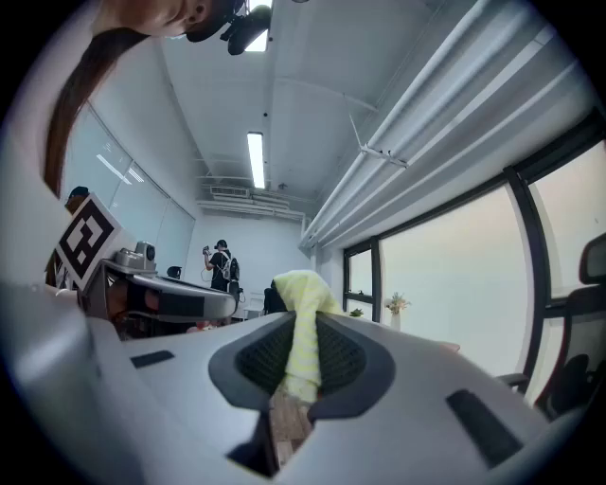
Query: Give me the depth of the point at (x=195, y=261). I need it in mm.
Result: The point at (x=195, y=261) sits about 3150 millimetres away.
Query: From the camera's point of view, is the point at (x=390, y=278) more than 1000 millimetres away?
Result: yes
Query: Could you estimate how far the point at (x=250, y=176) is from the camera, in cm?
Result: I'd say 310.1 centimetres.
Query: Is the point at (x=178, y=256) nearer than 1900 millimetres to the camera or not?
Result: no
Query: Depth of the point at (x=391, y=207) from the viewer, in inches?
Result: It's 51.9 inches away.
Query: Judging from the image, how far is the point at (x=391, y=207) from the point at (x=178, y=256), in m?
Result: About 4.202 metres.
